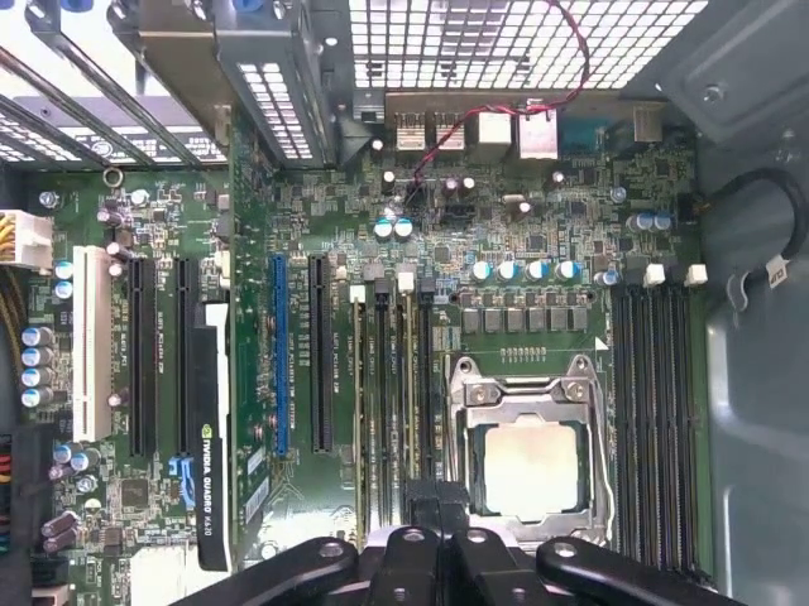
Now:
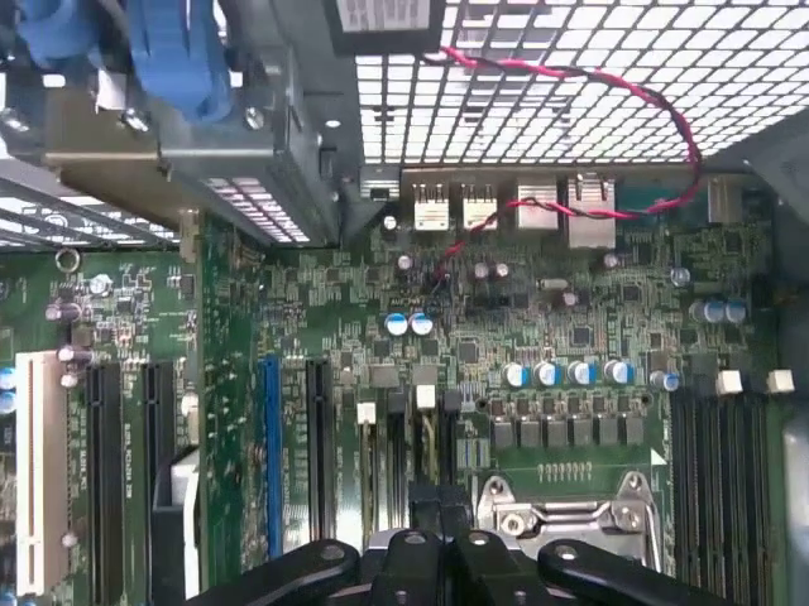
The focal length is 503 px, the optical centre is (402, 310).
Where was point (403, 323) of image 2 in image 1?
[388, 226]
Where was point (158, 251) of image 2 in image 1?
[187, 171]
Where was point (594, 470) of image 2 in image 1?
[548, 353]
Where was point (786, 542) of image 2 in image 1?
[708, 413]
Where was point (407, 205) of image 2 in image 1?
[391, 130]
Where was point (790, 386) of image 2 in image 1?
[704, 278]
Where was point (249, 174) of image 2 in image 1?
[273, 59]
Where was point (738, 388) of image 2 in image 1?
[662, 278]
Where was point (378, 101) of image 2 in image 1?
[364, 18]
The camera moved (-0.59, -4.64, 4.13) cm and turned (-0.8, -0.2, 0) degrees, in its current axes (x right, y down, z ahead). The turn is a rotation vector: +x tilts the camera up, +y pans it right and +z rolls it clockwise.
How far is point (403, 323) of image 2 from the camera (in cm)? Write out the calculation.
In image 1: (388, 226)
Lens distortion: small
Corrected for the turn = (388, 226) rotated by (0.8, 0.2, 0) degrees = (390, 219)
Disparity in y = 219 - 323 = -104 px
Pixels from centre = 219 - 310 = -91 px
Depth = (focal length × move down - pixels from centre × move ahead) / disparity = (503 × (-4.64) - (-91) × 4.13) / (-104) = (-2333.92 - (-375.83)) / (-104) = -1958.09 / (-104) = 18.8 cm
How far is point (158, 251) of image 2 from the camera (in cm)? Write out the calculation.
In image 1: (187, 171)
Lens distortion: small
Corrected for the turn = (187, 171) rotated by (0.8, 0.2, 0) degrees = (188, 164)
Disparity in y = 164 - 251 = -87 px
Pixels from centre = 164 - 310 = -146 px
Depth = (focal length × move down - pixels from centre × move ahead) / disparity = (503 × (-4.64) - (-146) × 4.13) / (-87) = (-2333.92 - (-602.98)) / (-87) = -1730.94 / (-87) = 19.9 cm
